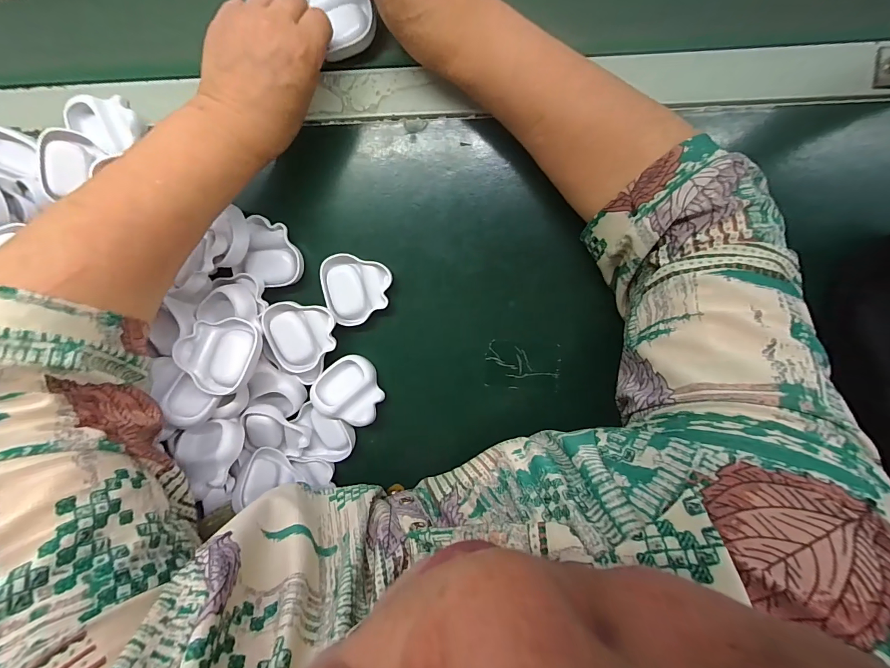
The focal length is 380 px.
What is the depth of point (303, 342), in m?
0.333
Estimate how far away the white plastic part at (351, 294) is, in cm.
34.4
